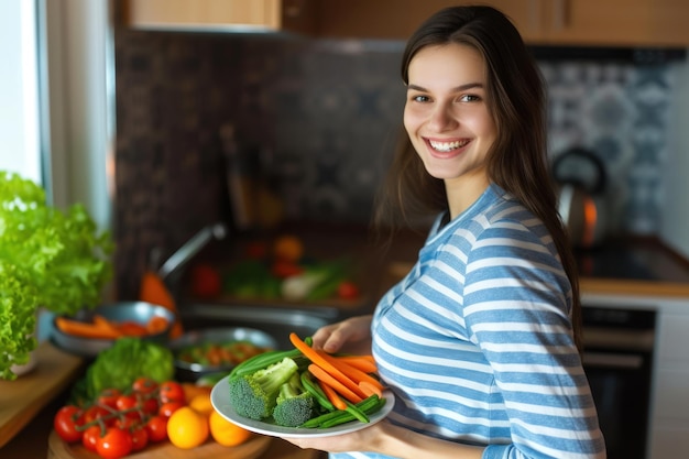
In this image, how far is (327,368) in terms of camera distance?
4.64 feet

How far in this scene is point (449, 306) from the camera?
4.14 feet

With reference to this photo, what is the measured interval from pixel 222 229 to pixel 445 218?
6.05 ft

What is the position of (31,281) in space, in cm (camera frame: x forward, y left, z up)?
(168, 59, -10)

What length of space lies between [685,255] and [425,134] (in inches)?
81.4

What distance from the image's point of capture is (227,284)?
2.72m

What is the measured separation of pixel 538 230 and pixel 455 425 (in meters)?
0.32

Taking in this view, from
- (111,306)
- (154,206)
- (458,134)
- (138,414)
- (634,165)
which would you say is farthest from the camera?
(634,165)

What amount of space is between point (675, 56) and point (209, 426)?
7.34 feet

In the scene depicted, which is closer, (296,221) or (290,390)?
(290,390)

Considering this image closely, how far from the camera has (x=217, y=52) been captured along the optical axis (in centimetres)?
333

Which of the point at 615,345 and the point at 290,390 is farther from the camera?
the point at 615,345

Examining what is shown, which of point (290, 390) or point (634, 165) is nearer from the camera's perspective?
point (290, 390)

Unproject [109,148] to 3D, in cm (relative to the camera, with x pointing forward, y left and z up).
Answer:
(225, 59, 20)

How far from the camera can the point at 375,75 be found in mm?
3494

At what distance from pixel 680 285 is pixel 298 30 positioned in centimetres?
138

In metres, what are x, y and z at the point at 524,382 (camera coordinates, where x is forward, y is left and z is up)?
(1.14, -0.23, -0.19)

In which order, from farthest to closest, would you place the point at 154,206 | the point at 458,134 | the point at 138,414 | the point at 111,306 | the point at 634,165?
1. the point at 634,165
2. the point at 154,206
3. the point at 111,306
4. the point at 138,414
5. the point at 458,134

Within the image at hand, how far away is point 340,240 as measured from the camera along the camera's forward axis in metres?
3.46

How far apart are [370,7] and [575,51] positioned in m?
0.71

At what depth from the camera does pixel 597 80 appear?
3408 mm

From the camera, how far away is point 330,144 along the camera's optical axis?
358cm

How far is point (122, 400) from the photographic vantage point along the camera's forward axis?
164cm
